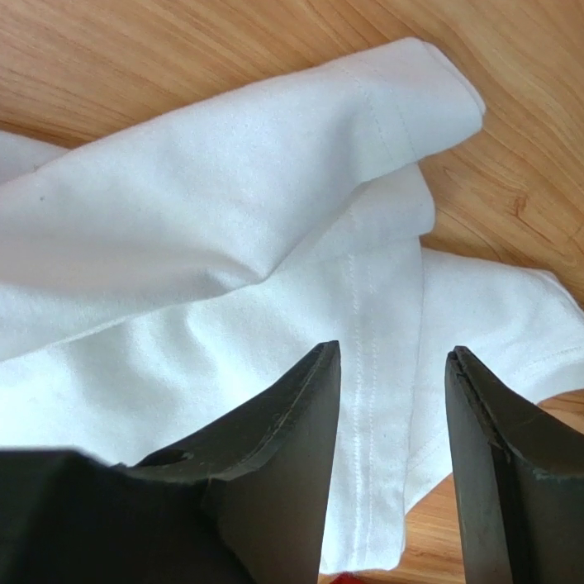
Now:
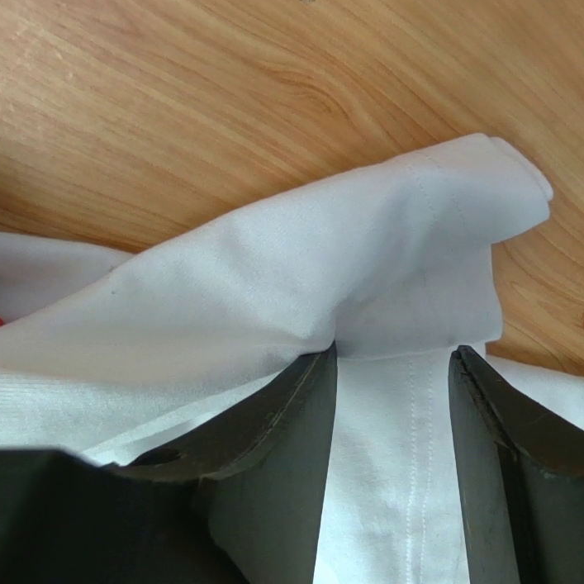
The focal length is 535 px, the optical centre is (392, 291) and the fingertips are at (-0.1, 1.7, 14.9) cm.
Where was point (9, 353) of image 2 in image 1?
out of view
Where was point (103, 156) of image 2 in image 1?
[12, 27]
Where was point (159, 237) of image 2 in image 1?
[84, 123]
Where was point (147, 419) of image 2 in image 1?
[77, 330]
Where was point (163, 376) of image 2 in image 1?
[95, 285]
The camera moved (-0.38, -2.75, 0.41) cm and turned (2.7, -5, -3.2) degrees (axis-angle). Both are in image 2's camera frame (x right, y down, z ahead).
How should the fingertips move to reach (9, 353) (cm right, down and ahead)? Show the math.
Same point in image 1: out of view, so can't triangulate
Depth ≈ 13.5 cm
Right of the camera = (x − centre x) × depth ÷ focal length = (9 − 392) × 13.5 ÷ 535 = -9.7 cm
Down from the camera = (y − centre y) × depth ÷ focal length = (353 − 291) × 13.5 ÷ 535 = 1.6 cm
From the fingertips = (right, down, depth) − fingertips = (-9.7, 1.6, 13.5) − (-0.1, 1.7, 14.9) = (-9.6, -0.1, -1.4) cm
Is that point where the fingertips would close? no
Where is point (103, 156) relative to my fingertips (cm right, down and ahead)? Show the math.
Same point in image 1: (12, 27)
Lens distortion: small
Without the rotation = (12, 27) rotated by (-2.7, 5, 3.2) degrees = (99, 53)
Parallax in y = 53 − 156 = -103 px
Pixels from centre = 53 − 291 = -238 px
Depth = (focal length × move down − pixels from centre × move ahead) ÷ parallax = (535 × (-2.75) − (-238) × 0.41) ÷ (-103) = (-1471.25 − (-97.58)) ÷ (-103) = -1373.67 ÷ (-103) = 13.3 cm
Right of the camera = (x − centre x) × depth ÷ focal length = (103 − 392) × 13.3 ÷ 535 = -7.2 cm
Down from the camera = (y − centre y) × depth ÷ focal length = (156 − 291) × 13.3 ÷ 535 = -3.4 cm
From the fingertips = (right, down, depth) − fingertips = (-7.2, -3.4, 13.3) − (-0.1, 1.7, 14.9) = (-7.1, -5.1, -1.6) cm
Is that point where the fingertips would close? no
